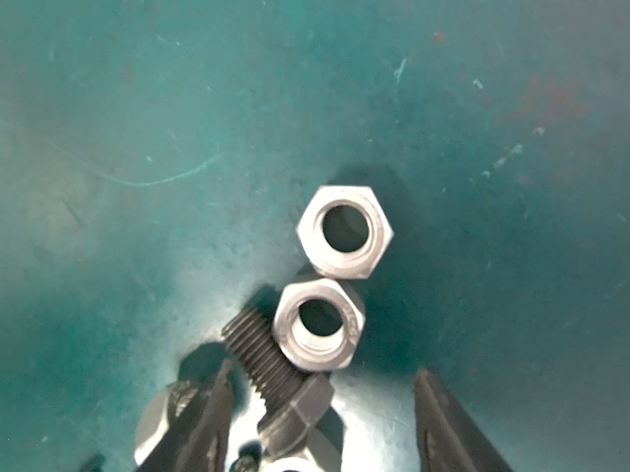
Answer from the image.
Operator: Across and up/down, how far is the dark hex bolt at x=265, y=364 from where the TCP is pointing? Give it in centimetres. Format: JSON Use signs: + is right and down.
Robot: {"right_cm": -1.3, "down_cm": -0.4}
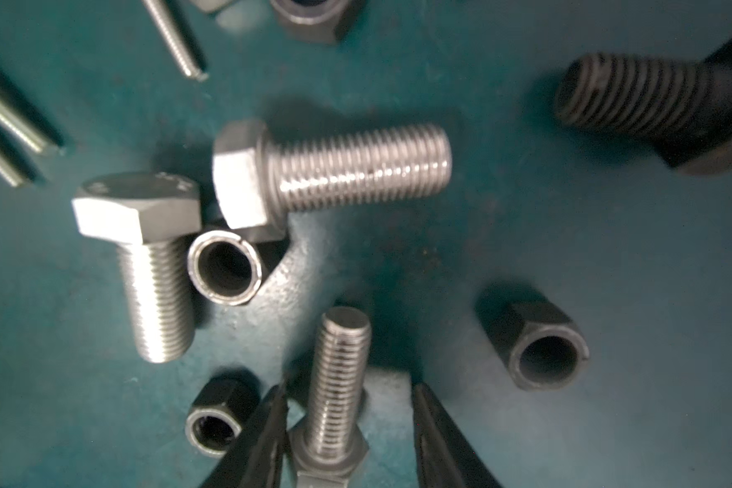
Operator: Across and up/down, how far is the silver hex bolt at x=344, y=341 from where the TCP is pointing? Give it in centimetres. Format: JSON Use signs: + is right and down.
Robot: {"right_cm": 0.1, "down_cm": -3.0}
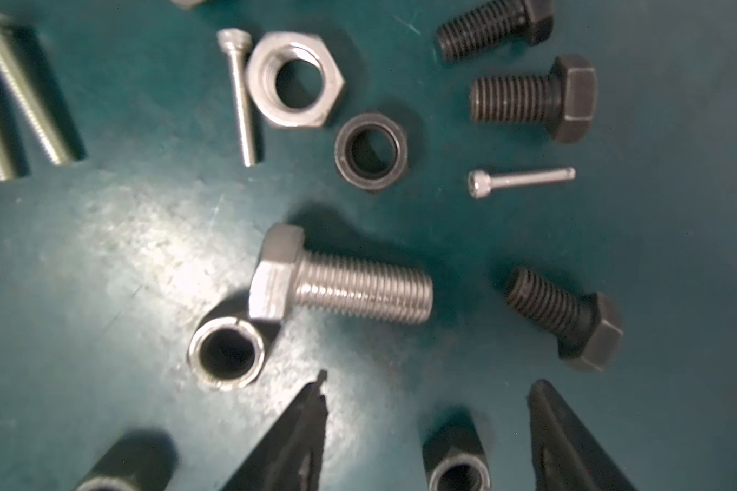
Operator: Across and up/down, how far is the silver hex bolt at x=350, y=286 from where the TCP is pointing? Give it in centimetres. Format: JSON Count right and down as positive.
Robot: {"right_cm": -1.9, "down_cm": -2.0}
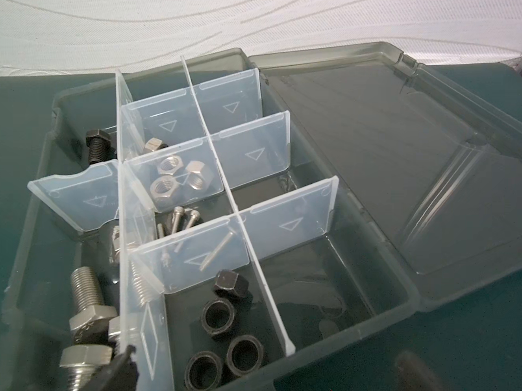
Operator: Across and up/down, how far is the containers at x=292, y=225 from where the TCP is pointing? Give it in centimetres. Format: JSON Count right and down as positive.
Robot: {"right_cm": 2.3, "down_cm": -0.2}
